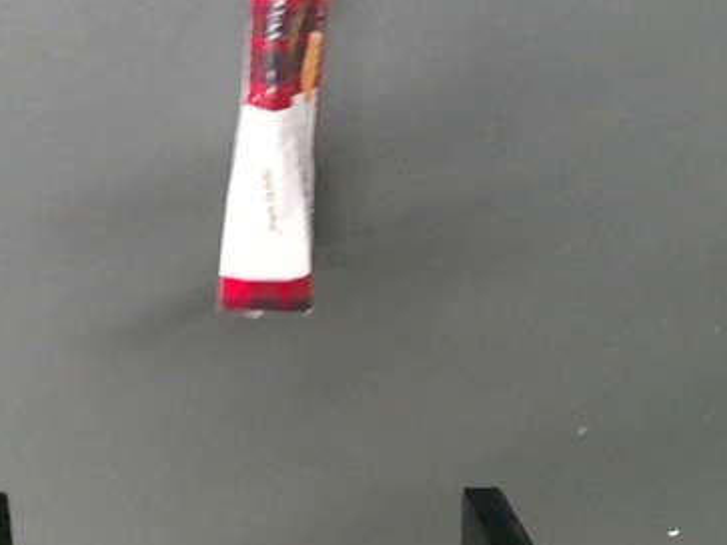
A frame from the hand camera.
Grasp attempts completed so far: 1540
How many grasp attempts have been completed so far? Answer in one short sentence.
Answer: So far, 1540 grasp attempts have been completed.
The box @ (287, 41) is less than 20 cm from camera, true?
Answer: nope
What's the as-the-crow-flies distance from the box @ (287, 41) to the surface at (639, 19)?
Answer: 22.1 cm
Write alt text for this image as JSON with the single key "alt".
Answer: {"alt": "Slim red plaid and white package on a grey surface, seen from above"}
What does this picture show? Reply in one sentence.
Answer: A narrow red and white package with a plaid pattern lies on a plain grey surface, with dark gripper tips peeking in at the bottom edge.
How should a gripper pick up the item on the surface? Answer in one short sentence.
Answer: Close gently across its narrow width so the contents aren't crushed.
